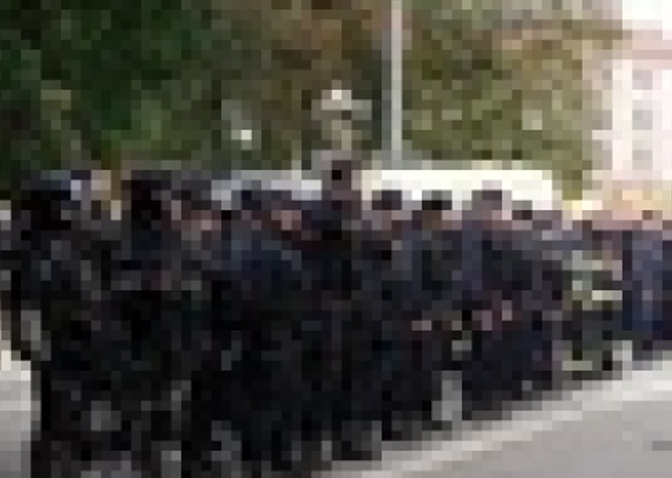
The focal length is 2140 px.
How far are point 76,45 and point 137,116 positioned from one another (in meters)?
1.32

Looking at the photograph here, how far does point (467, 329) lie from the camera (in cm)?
1563

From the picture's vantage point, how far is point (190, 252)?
433 inches

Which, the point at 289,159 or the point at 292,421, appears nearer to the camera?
the point at 292,421

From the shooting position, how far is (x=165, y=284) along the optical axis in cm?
1064

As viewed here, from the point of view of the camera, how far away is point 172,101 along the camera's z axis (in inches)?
596

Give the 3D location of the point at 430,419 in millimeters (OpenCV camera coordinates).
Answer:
(671, 1281, 15123)

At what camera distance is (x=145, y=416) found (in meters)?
10.7

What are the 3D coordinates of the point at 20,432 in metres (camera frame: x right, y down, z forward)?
(-2.22, 1.36, 15.07)

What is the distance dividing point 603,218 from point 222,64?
4369mm

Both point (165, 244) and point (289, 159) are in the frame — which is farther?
point (289, 159)

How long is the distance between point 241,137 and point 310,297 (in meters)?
27.1

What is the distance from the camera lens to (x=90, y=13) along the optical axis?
1338cm

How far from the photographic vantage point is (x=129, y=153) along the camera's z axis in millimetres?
16677

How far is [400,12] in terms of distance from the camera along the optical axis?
38.5 meters

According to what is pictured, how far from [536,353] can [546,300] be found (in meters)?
0.45

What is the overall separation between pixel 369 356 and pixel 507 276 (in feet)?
10.3

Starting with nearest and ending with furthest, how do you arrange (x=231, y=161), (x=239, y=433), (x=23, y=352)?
1. (x=23, y=352)
2. (x=239, y=433)
3. (x=231, y=161)

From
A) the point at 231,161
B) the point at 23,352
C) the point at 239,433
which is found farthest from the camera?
the point at 231,161

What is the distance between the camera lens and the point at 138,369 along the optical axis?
10.5 m

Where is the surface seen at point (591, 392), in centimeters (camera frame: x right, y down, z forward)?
(223, 134, 1862)

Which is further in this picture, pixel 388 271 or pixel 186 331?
pixel 388 271

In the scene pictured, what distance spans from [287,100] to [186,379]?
30.2 m
